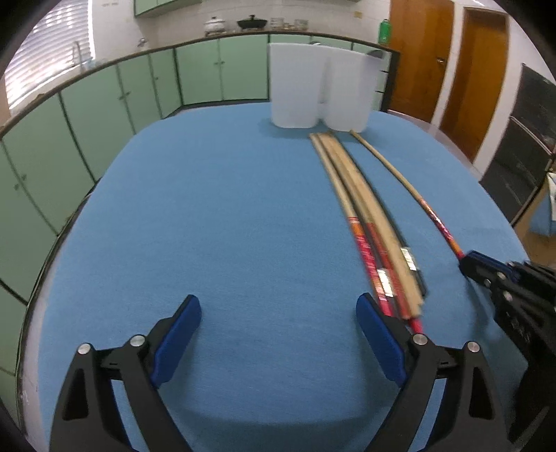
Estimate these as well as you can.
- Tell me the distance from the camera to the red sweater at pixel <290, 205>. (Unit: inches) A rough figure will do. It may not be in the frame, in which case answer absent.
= absent
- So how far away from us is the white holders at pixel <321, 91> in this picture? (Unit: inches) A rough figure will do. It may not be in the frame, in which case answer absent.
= 9
